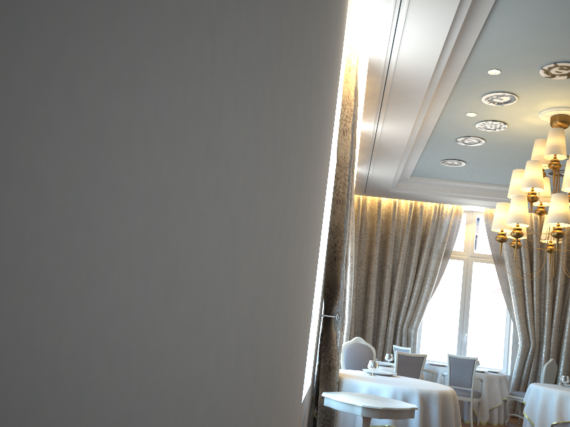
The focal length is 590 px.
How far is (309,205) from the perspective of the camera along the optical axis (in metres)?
3.02

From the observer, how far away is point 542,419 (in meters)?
8.52

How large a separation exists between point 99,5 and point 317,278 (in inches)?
217

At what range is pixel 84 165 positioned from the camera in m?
0.48

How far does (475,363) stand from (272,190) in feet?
28.6

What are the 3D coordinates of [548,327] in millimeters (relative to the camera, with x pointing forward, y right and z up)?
(11557, 5162, -2229)

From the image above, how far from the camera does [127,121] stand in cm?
56

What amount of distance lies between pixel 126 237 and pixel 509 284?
1224cm

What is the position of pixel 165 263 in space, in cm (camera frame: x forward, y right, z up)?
(72, -15, -6)

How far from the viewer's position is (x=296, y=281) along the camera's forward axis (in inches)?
106

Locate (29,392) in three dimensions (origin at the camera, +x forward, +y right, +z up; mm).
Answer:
(432, -187, -131)

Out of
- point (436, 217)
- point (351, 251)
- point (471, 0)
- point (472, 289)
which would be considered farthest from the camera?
point (472, 289)

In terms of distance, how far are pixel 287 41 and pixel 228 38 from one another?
67 centimetres

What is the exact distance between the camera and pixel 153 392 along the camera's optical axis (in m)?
0.73

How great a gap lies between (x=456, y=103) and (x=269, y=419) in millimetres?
6235

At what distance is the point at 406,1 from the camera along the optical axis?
4898 mm

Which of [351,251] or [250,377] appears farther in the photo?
[351,251]

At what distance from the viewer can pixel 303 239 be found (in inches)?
113

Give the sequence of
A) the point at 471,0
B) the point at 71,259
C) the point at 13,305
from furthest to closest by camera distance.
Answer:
1. the point at 471,0
2. the point at 71,259
3. the point at 13,305

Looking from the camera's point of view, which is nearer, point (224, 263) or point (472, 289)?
point (224, 263)

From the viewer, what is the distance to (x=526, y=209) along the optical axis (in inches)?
274

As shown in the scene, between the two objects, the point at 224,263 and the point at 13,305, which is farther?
the point at 224,263

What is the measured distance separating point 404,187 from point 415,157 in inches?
68.5
